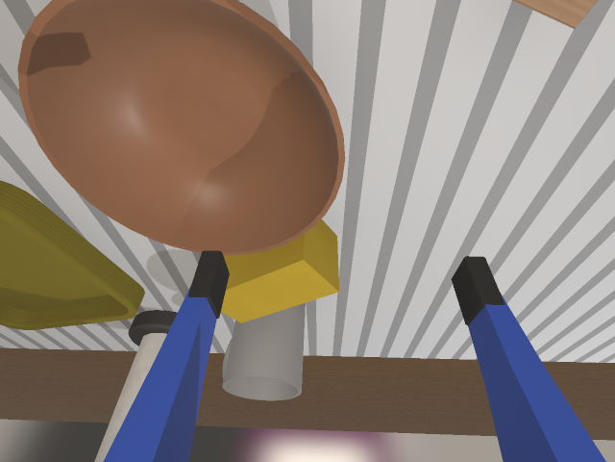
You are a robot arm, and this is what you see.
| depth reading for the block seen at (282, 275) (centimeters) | 21 |
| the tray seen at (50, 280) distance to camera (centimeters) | 32 |
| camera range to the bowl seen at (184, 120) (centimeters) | 19 |
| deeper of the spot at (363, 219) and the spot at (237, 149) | spot at (363, 219) |
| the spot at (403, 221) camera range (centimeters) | 25 |
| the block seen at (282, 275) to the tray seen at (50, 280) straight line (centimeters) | 27 |
